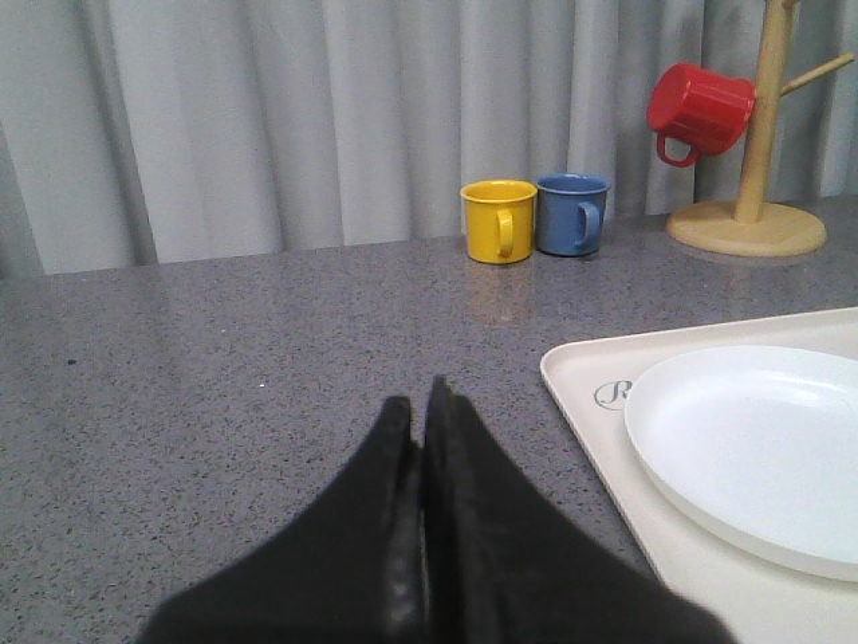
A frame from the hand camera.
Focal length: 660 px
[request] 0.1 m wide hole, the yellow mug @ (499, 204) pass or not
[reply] Yes
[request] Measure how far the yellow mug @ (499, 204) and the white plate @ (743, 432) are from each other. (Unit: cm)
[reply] 31.3 cm
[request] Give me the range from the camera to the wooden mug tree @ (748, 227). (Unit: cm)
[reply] 68.3 cm
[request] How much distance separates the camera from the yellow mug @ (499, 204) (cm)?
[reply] 62.6 cm
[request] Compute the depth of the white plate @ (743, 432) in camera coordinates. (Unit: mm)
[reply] 387 mm
